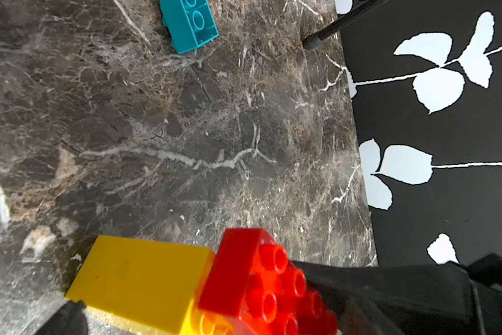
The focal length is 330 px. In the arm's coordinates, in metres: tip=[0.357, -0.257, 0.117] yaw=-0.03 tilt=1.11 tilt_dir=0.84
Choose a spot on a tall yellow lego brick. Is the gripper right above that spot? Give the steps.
Tall yellow lego brick: pixel (138, 285)
Going straight down, the gripper lands at: (39, 281)
Offset right in the picture: about 0.017 m
Offset up in the picture: about 0.001 m
Picture right, in the arm's axes = (cos(yaw), sin(yaw)) = (cos(-0.03), sin(-0.03)) = (1.000, -0.030)
Picture up, in the arm's axes = (-sin(yaw), cos(yaw)) = (0.030, 1.000)
Move = offset right * picture right + offset up * picture up = 0.017 * (1.000, -0.030) + 0.001 * (0.030, 1.000) = (0.017, 0.000) m
Goal = tip + move = (0.357, -0.257) + (0.017, 0.000) = (0.374, -0.257) m
Distance to move = sqrt(0.017^2 + 0.000^2) = 0.017 m
Lined up (within 0.02 m)? 0.017 < 0.02, so yes
